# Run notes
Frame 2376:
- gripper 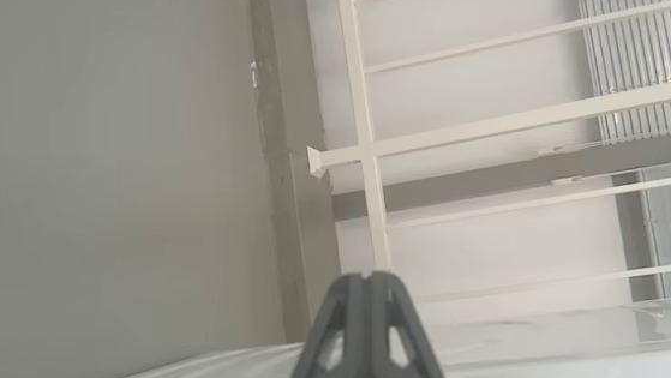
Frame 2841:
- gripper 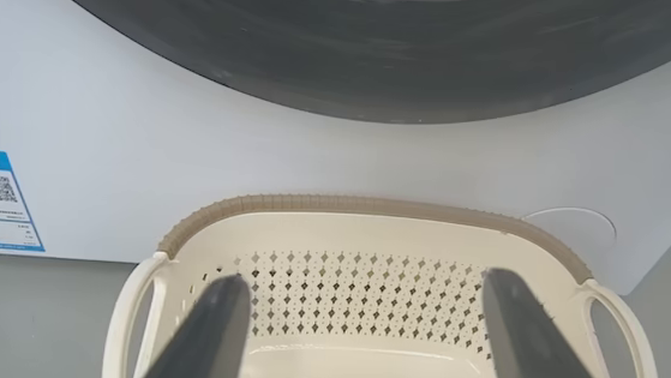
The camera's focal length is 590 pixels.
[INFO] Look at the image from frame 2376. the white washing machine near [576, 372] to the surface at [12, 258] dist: 61 cm.
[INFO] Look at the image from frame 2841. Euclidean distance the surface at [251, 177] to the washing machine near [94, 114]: 10 cm.
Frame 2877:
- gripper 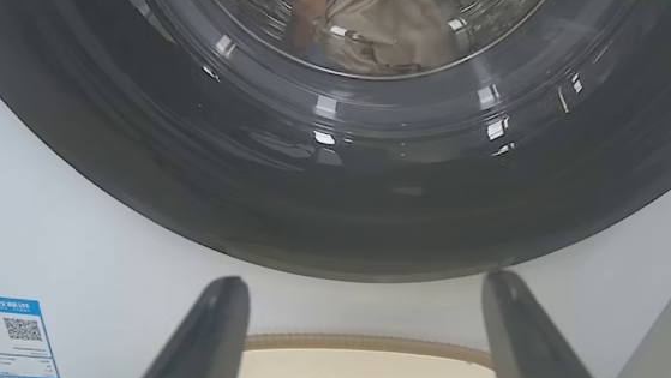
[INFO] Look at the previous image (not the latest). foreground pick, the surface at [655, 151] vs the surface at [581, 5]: The surface at [581, 5].
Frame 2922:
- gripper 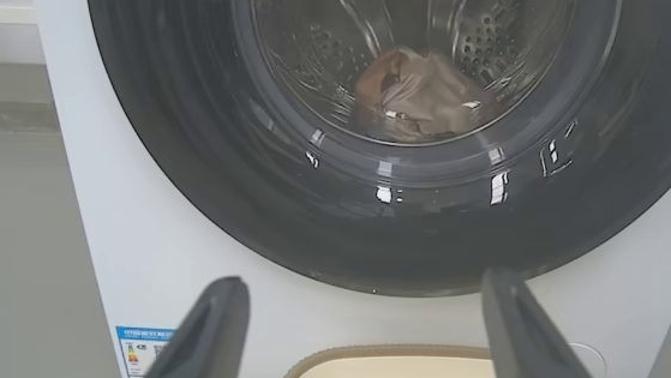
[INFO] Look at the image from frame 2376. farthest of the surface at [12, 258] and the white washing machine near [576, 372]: The surface at [12, 258].
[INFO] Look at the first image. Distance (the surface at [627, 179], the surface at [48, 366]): 102 cm.
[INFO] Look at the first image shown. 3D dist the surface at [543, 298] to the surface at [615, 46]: 53 cm.
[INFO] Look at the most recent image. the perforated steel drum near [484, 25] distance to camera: 50 cm.
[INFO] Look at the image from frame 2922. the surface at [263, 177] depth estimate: 48 cm.
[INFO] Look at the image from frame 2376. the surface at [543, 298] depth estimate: 116 cm.
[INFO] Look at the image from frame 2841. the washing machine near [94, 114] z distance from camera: 37 cm.
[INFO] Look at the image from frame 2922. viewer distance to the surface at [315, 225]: 49 cm.
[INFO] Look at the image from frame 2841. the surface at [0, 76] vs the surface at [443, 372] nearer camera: The surface at [0, 76].
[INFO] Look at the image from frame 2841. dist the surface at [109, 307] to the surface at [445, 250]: 26 cm.
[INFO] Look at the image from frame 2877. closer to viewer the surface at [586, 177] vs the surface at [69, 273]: The surface at [586, 177].
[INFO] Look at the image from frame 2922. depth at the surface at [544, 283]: 55 cm.
